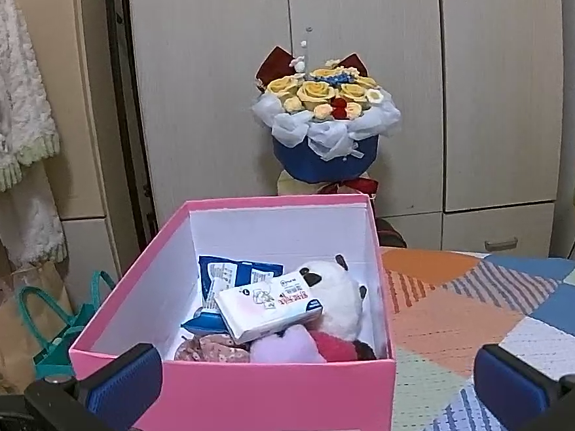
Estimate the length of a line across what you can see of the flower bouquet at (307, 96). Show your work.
Actual span: about 29.4 cm
Edges: (271, 53), (368, 168)
Span in pixels = sqrt((368 - 271)^2 + (168 - 53)^2) = 150 px
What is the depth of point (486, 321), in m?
0.478
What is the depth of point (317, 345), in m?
0.392
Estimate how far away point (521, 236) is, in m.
1.272
